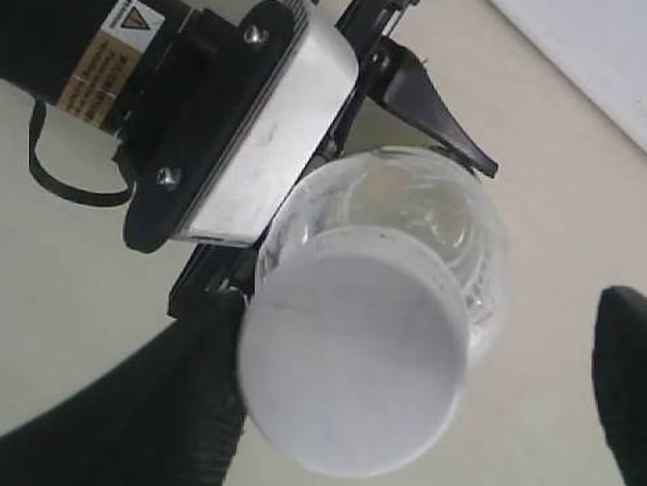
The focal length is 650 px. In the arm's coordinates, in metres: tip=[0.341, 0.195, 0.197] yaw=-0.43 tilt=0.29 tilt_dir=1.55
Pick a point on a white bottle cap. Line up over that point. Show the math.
White bottle cap: at (357, 329)
Spot straight below the gripper: (426, 338)
Gap right in the picture ≈ -0.011 m
Gap up in the picture ≈ 0.007 m
Picture right, in the arm's axes = (cos(yaw), sin(yaw)) = (cos(-0.43), sin(-0.43)) = (0.909, -0.417)
Picture up, in the arm's axes = (-sin(yaw), cos(yaw)) = (0.417, 0.909)
Move = gap right · picture right + gap up · picture up = -0.011 · (0.909, -0.417) + 0.007 · (0.417, 0.909) = (-0.007, 0.011) m
New position = tip + move = (0.341, 0.195) + (-0.007, 0.011) = (0.334, 0.206) m
Length of the move = √((-0.007)² + 0.011²) = 0.013 m
Lined up already (within 0.02 m)? 0.013 < 0.02, so yes
